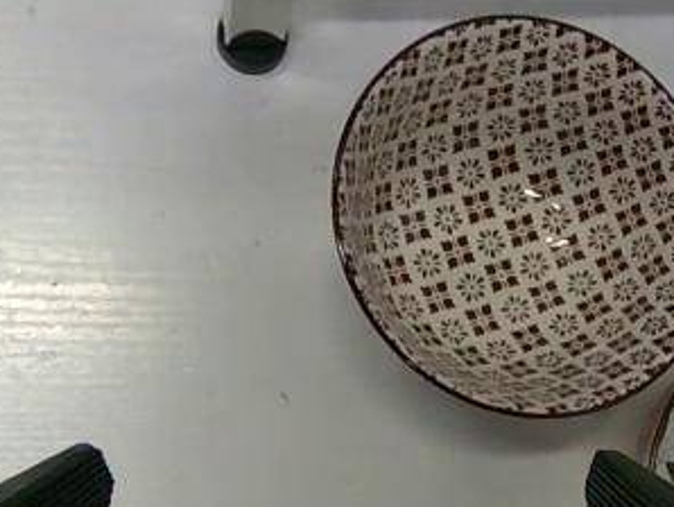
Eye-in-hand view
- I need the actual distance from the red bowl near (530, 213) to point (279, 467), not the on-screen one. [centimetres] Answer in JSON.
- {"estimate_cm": 11.7}
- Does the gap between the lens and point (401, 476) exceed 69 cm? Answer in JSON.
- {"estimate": false}
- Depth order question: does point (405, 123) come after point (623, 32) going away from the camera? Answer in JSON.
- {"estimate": false}
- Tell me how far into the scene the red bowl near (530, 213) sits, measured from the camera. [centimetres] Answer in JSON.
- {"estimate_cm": 29.6}
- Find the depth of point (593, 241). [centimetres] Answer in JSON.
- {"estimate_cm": 29.0}
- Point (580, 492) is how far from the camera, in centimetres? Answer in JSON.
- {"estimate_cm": 29.4}
